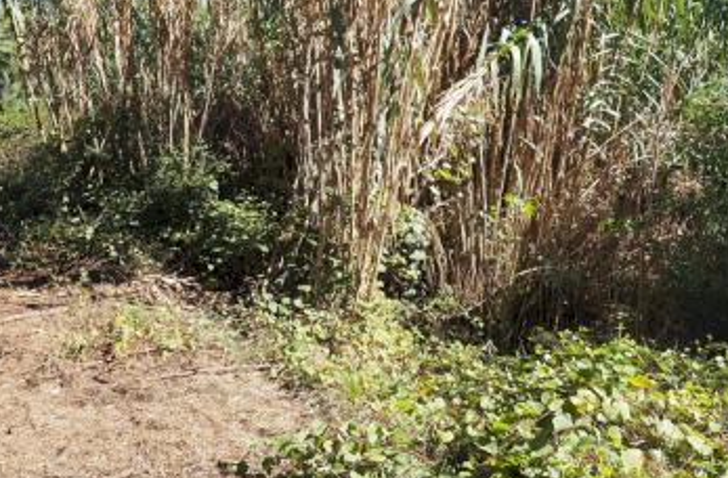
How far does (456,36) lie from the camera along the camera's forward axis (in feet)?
14.3

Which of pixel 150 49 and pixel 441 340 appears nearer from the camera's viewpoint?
pixel 441 340

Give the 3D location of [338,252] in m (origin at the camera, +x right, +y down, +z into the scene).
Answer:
(-0.15, 0.08, 3.99)

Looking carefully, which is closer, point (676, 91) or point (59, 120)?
point (676, 91)

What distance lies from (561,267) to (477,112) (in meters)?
0.97

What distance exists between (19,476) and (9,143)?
7.69 m

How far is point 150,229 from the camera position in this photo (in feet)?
16.3

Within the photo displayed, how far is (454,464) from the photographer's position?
2363 millimetres

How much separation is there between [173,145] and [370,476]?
355cm

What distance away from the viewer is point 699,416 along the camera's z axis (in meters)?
2.58

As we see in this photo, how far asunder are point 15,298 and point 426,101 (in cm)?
264

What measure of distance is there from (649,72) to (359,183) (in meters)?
1.95

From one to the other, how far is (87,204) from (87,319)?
2020 millimetres

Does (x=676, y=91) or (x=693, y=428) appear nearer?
(x=693, y=428)

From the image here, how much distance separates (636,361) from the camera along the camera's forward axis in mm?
3254

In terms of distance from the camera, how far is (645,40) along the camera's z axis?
434 centimetres

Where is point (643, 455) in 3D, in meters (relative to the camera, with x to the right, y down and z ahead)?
(0.80, 0.63, 2.22)

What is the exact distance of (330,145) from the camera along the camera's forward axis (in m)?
3.94

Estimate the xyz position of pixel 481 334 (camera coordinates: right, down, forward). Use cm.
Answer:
(63, 53, 412)

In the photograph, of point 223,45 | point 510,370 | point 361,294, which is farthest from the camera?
point 223,45

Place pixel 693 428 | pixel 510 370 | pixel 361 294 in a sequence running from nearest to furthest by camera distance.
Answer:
pixel 693 428 < pixel 510 370 < pixel 361 294

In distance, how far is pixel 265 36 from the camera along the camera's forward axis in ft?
15.9

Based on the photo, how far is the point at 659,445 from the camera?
2405 mm
